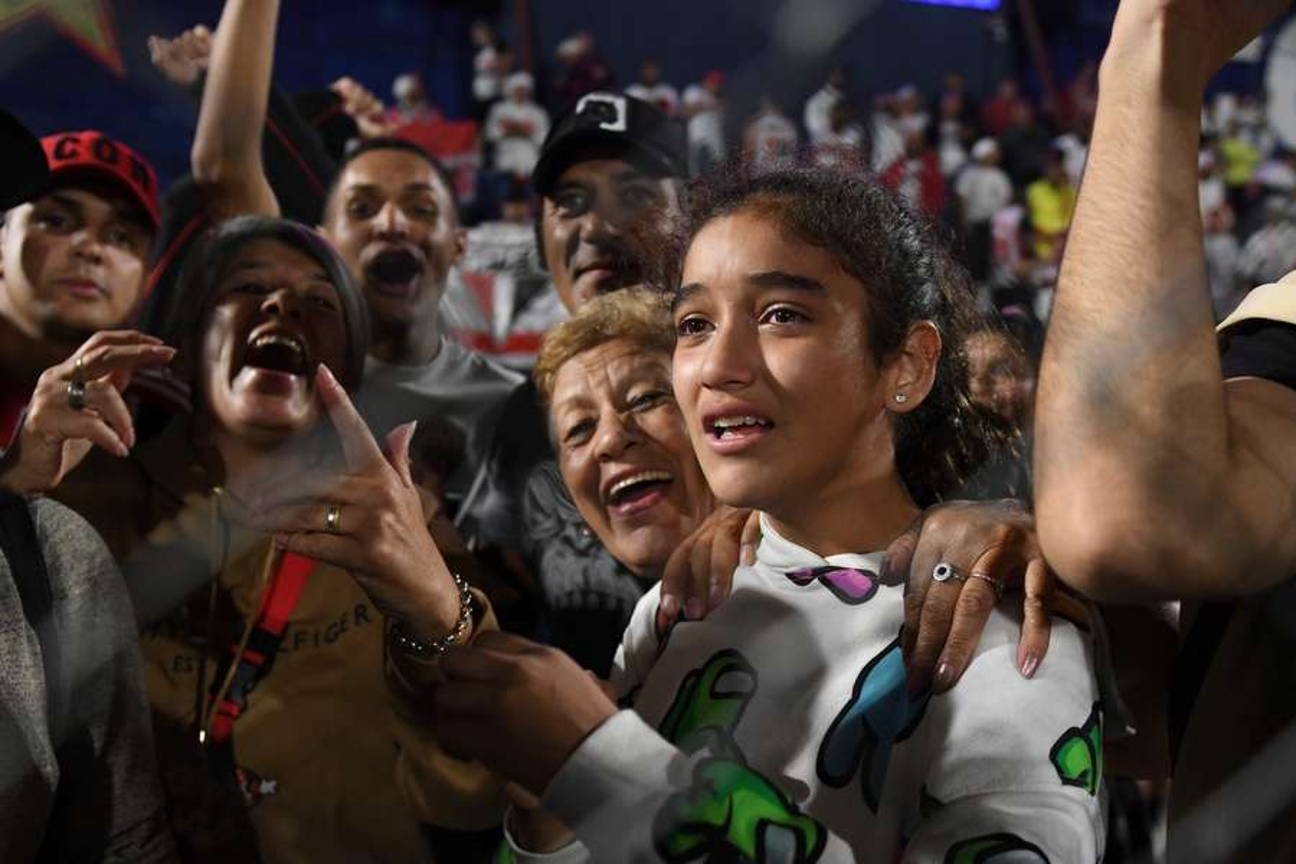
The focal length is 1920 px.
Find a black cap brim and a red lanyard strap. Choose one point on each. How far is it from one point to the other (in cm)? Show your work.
Black cap brim: pixel (599, 150), depth: about 254.9 cm
Red lanyard strap: pixel (262, 641), depth: about 223.6 cm
Difference in the image plane: about 73.0 cm
Depth difference = 254.9 - 223.6 = 31.3 cm
Distance = sqrt(difference in the image plane^2 + depth difference^2) = sqrt(73.0^2 + 31.3^2) = 79.4 cm
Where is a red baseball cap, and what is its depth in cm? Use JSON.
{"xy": [102, 164], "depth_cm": 242.2}
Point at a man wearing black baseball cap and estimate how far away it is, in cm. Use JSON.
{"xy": [588, 261], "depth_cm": 253.0}
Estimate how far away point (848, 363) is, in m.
2.008
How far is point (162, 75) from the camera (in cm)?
251.6
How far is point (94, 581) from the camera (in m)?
2.216
